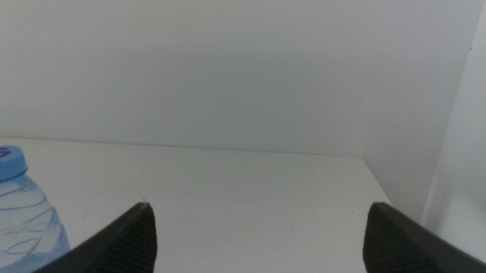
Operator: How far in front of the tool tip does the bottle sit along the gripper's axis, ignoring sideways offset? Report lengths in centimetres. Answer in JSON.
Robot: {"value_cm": 9.0}
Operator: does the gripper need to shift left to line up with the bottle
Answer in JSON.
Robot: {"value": true}
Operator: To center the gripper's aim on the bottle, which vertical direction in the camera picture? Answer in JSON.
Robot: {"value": "down"}
